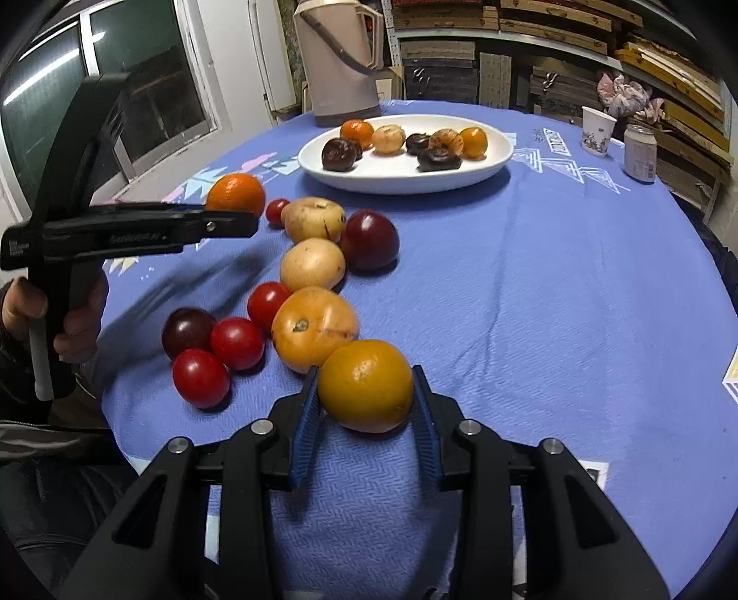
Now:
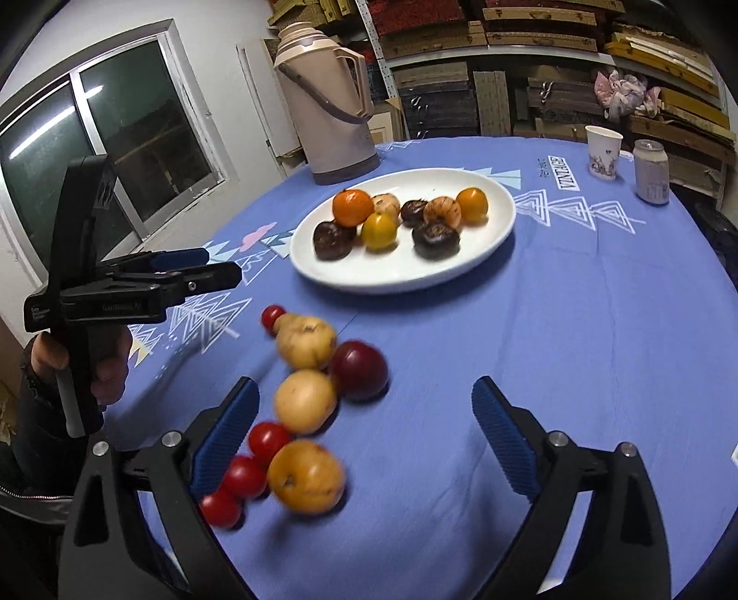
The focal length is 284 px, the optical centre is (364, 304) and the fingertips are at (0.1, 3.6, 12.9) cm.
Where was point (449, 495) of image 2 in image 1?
[468, 357]
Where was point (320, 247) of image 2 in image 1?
[329, 159]
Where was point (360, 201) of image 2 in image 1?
[366, 129]
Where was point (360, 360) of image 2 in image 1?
[374, 226]
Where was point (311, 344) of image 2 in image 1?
[322, 216]
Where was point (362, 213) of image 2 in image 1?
[368, 139]
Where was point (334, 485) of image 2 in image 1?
[352, 327]
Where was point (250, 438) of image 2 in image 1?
[251, 299]
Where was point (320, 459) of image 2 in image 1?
[336, 299]
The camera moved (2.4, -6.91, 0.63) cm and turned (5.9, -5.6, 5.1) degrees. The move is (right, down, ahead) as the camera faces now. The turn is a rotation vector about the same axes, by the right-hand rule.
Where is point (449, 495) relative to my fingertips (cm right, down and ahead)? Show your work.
Same point in image 1: (468, 357)
Lens distortion: too large to triangulate
Depth by eye ≈ 12.5 cm
Right of the camera ≈ 4.7 cm
Down from the camera ≈ 10.5 cm
Offset = (right, down, depth) - fingertips = (4.7, 10.5, 12.5) - (0.1, 3.6, 12.9) = (4.6, 6.9, -0.4) cm
Between the fingers? no
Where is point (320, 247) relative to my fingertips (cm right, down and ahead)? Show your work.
Same point in image 1: (329, 159)
Lens distortion: too large to triangulate
Depth by eye ≈ 30.7 cm
Right of the camera = (x - centre x) × depth / focal length = (320 - 364) × 30.7 / 284 = -4.8 cm
Down from the camera = (y - centre y) × depth / focal length = (247 - 304) × 30.7 / 284 = -6.2 cm
Offset = (right, down, depth) - fingertips = (-4.8, -6.2, 30.7) - (0.1, 3.6, 12.9) = (-4.9, -9.8, 17.8) cm
Between the fingers? no
